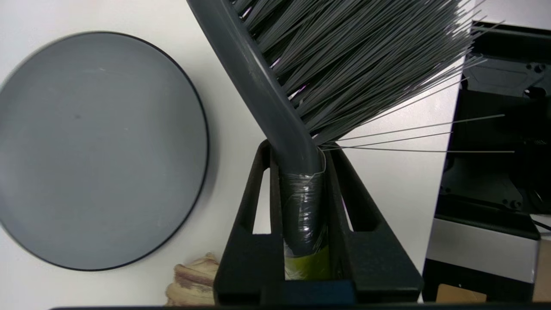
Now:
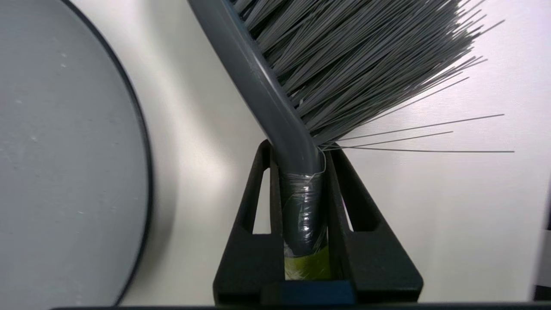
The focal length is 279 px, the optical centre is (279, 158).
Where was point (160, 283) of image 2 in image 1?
[203, 221]
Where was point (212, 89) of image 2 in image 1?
[244, 110]
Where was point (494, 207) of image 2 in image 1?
[403, 188]
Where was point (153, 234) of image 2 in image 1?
[202, 191]
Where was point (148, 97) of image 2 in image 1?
[207, 113]
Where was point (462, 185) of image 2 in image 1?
[384, 174]
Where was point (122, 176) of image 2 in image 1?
[190, 155]
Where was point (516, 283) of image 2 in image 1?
[415, 236]
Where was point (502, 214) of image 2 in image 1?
[408, 193]
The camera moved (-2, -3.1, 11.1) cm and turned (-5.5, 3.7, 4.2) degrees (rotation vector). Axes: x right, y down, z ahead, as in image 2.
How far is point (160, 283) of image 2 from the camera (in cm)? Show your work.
In image 1: (203, 221)
Lens distortion: small
Corrected for the turn = (203, 221) rotated by (5.5, -3.7, -4.2) degrees = (189, 200)
Shift in y = 200 - 283 = -83 px
Pixels from centre = 200 - 158 = 42 px
Depth = (focal length * move down - pixels from centre * move ahead) / shift = (279 * (-3.1) - 42 * 11.1) / (-83) = (-864.9 - 466.2) / (-83) = -1331.1 / (-83) = 16.0 cm
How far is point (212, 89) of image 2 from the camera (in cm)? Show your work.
In image 1: (244, 110)
Lens distortion: small
Corrected for the turn = (244, 110) rotated by (5.5, -3.7, -4.2) degrees = (220, 85)
Shift in x = 220 - 212 = 8 px, too small to triangulate
Depth ≈ 15.3 cm
